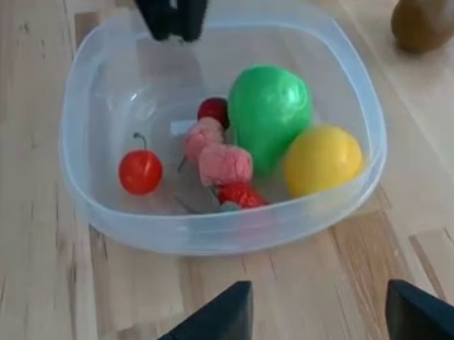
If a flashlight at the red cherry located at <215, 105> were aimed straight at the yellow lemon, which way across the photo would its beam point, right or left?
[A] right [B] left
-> A
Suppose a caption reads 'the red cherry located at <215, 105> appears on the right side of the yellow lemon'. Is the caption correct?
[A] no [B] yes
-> A
